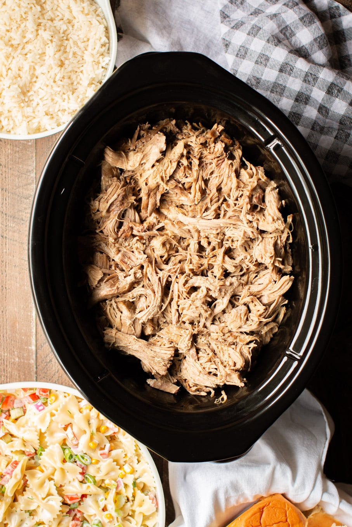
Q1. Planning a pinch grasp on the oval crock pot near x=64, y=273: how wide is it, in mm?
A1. 246 mm

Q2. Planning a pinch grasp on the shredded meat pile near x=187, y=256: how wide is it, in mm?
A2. 170 mm

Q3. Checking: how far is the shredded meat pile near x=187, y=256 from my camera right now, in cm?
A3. 52.5 cm

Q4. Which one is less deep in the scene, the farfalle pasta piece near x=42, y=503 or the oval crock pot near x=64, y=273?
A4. the oval crock pot

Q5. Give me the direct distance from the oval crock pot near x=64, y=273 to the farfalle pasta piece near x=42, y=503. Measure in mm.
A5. 282 mm

